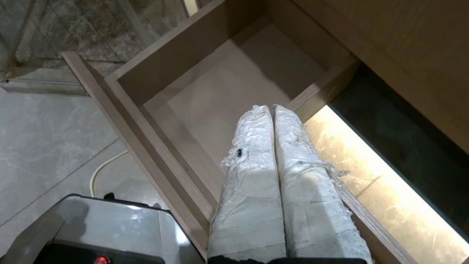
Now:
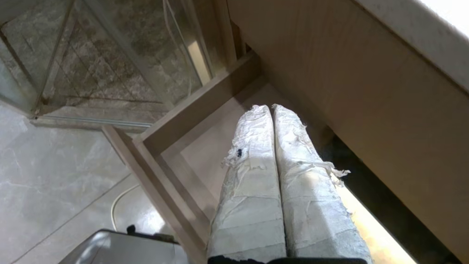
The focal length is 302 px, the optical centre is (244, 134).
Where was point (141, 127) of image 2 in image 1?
hidden
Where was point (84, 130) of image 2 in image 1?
[62, 95]
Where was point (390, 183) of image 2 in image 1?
[438, 105]
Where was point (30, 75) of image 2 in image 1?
[3, 36]
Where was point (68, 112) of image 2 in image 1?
[45, 74]
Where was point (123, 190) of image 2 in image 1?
[105, 160]
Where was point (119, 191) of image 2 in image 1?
[101, 161]
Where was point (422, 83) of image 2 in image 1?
out of view
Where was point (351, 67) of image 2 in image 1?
out of view
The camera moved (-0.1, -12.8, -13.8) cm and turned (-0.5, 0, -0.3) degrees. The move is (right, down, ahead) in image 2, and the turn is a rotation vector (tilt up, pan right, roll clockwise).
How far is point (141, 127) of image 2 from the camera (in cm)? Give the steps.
In image 1: hidden, so can't triangulate
Estimated depth: about 109.7 cm
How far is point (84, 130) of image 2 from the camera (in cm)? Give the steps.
In image 1: (62, 95)
Lens distortion: small
With the camera's turn undone = (62, 95) rotated by (0.5, 0, 0.3) degrees = (62, 91)
Shift in y = 91 - 130 = -39 px
Pixels from centre = 91 - 134 = -43 px
Depth = (focal length * move down - pixels from centre * move ahead) / shift = (302 * (-12.8) - (-43) * (-13.8)) / (-39) = (-3865.6 - 593.4) / (-39) = -4459 / (-39) = 114.3 cm
